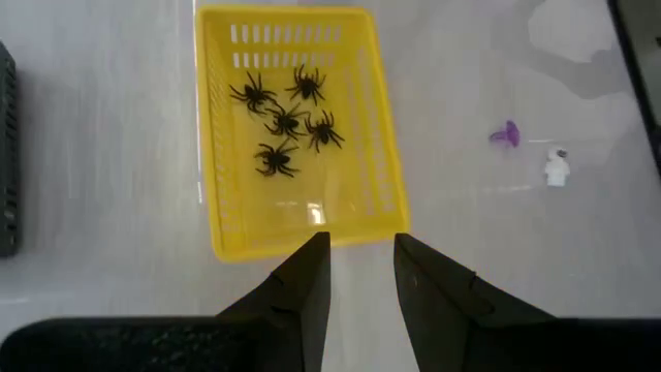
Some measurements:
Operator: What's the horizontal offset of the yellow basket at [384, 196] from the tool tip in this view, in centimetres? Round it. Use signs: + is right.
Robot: 2
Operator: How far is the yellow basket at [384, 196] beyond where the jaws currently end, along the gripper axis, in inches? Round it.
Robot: 4
